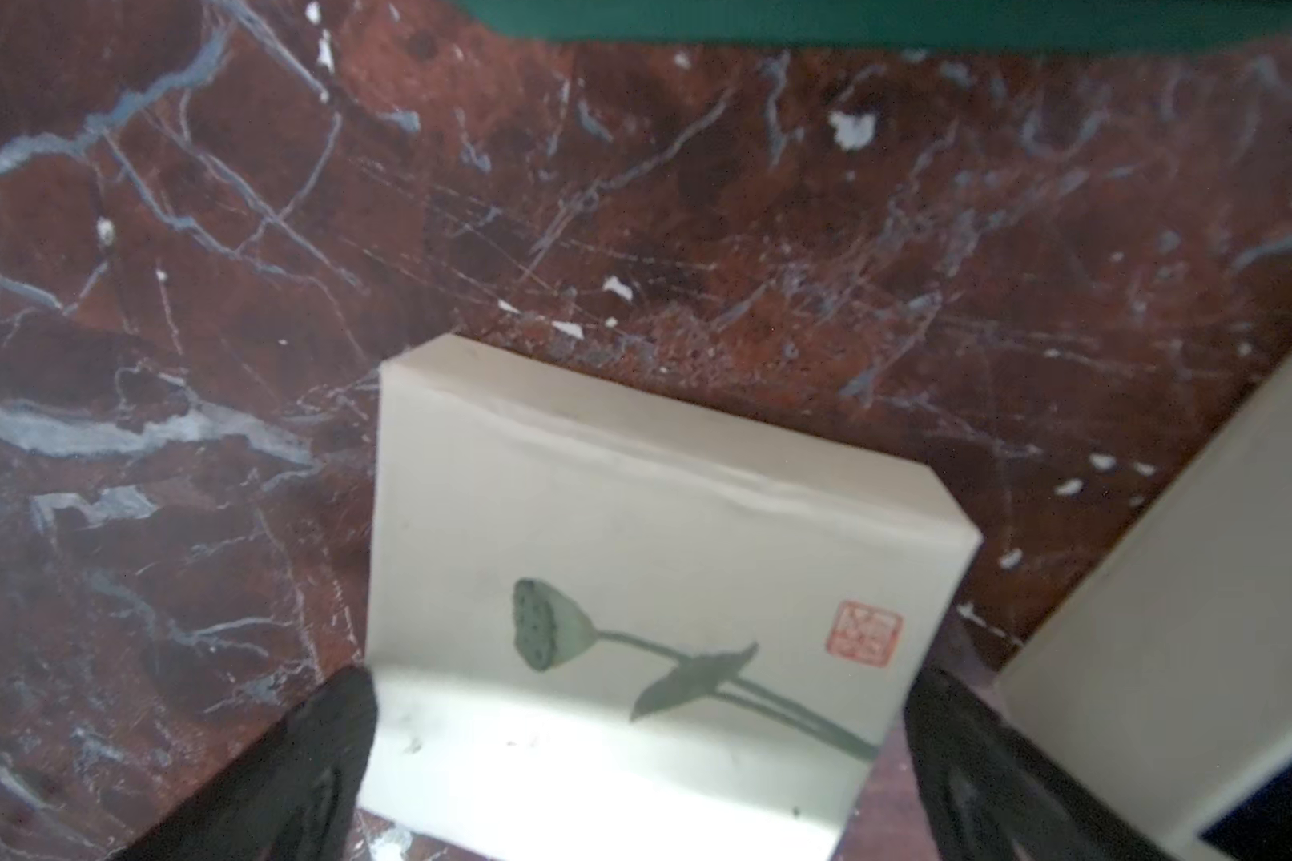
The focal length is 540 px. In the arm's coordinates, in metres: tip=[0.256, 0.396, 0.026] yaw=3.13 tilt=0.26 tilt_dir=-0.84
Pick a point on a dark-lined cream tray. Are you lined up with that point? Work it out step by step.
Dark-lined cream tray: at (1217, 550)
Spot straight below the gripper: (638, 691)
Offset right in the image ≈ 0.081 m
Offset up in the image ≈ 0.034 m
Image right, in the arm's axes = (cos(yaw), sin(yaw)) = (cos(3.13), sin(3.13)) = (-1.000, 0.012)
Image up, in the arm's axes = (-sin(yaw), cos(yaw)) = (-0.012, -1.000)
Move = offset right * image right + offset up * image up = 0.081 * (-1.000, 0.012) + 0.034 * (-0.012, -1.000) = (-0.081, -0.033) m
Goal = tip + move = (0.256, 0.396) + (-0.081, -0.033) = (0.175, 0.363) m
Length of the move = sqrt((-0.081)^2 + (-0.033)^2) = 0.087 m
Lined up (within 0.02 m)? 0.087 >= 0.02, so no
